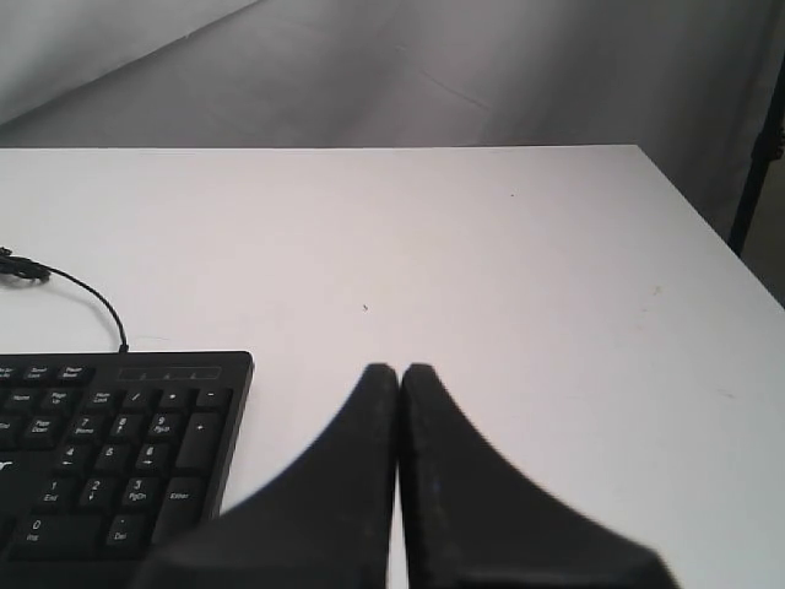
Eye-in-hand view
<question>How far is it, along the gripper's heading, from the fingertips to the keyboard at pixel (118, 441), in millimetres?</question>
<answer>Approx. 159 millimetres.</answer>
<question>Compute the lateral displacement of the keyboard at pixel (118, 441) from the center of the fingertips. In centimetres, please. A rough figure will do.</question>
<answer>Looks like 14 centimetres left.</answer>
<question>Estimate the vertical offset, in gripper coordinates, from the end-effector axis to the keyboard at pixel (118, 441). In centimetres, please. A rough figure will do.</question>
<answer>Shift 11 centimetres down.</answer>
